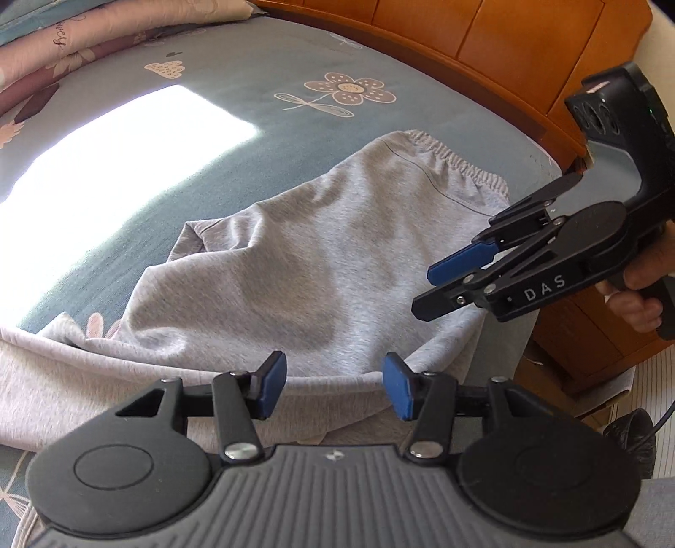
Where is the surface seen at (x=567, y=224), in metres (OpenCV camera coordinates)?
(0.134, -0.035, 0.143)

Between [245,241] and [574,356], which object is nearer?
[245,241]

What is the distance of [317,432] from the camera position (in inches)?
7.86

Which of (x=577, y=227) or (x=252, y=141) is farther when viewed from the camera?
(x=252, y=141)

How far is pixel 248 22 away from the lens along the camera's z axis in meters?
0.693

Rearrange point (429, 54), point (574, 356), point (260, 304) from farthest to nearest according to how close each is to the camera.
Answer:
point (574, 356) > point (429, 54) > point (260, 304)

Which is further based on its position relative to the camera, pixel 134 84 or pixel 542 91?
pixel 542 91

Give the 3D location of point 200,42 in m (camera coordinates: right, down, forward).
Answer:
(-0.329, -0.596, 0.551)

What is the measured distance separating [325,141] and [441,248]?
0.649ft

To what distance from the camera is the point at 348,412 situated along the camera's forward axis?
207 millimetres

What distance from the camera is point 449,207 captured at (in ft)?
1.166

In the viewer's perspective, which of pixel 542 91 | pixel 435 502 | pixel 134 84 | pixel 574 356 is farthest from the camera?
pixel 574 356

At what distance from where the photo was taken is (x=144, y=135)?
1.070ft

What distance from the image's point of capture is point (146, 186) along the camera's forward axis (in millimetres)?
285

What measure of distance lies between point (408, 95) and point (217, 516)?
2.187 ft

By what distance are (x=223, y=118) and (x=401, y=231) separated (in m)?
0.282

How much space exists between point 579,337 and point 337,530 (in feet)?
2.994

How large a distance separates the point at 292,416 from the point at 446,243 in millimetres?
241

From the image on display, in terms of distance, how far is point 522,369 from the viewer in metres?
0.814

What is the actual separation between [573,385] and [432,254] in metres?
0.859

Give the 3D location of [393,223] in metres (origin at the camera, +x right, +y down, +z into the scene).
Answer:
(0.061, -0.064, 0.316)

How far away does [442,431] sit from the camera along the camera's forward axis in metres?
0.068

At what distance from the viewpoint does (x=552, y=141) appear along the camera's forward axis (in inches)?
22.17
